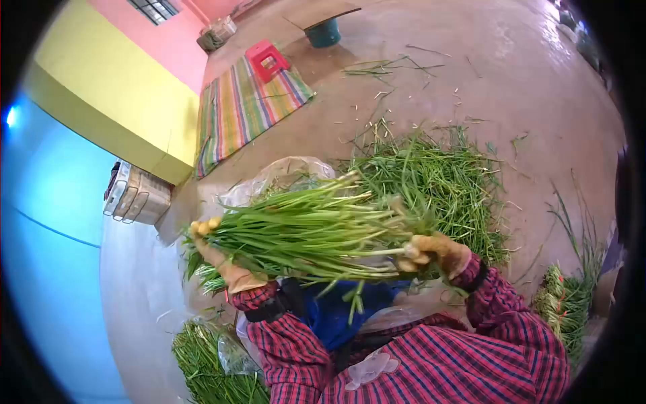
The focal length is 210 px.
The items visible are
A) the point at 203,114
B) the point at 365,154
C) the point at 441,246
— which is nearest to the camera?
the point at 441,246

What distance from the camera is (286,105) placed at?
1231mm

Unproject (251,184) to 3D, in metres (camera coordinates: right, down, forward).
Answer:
(-0.337, -0.065, 1.041)

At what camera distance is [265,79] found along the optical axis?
57.01 inches

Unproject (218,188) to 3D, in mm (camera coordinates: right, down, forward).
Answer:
(-642, -58, 1254)

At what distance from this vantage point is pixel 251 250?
28.6 cm

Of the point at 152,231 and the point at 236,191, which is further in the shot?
the point at 152,231

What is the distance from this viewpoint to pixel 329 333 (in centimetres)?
35.9

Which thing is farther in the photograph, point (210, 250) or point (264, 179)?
point (264, 179)

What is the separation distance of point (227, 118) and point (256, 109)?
1.065 ft

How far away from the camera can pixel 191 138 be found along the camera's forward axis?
1495 mm

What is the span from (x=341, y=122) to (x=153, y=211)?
1.642 m

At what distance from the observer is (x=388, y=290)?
389 millimetres

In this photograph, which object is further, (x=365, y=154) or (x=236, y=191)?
(x=236, y=191)

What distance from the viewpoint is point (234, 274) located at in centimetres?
28.3

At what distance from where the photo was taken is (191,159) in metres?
1.401

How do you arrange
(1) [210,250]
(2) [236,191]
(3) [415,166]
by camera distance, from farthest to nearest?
(2) [236,191]
(3) [415,166]
(1) [210,250]

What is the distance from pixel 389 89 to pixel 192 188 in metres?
1.616

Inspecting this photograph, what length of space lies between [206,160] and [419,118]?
1413mm

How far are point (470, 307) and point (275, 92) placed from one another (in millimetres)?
1533

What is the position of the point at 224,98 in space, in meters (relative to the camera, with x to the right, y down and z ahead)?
(-0.848, -0.920, 1.630)

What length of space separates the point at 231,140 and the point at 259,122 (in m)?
0.248

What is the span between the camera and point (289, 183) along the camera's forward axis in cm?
102.3
